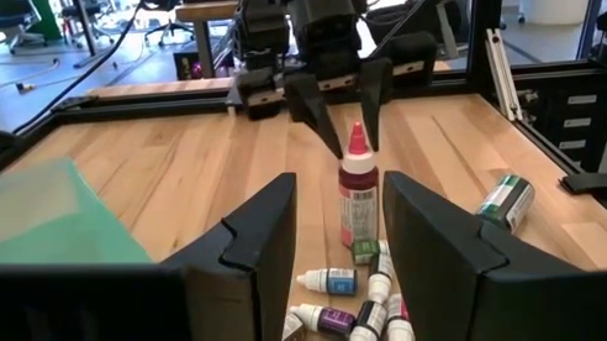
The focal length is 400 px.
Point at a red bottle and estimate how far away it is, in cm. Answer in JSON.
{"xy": [359, 176], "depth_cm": 33.2}
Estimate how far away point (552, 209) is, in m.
0.391
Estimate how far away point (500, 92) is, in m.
0.600
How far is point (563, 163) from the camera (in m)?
0.460
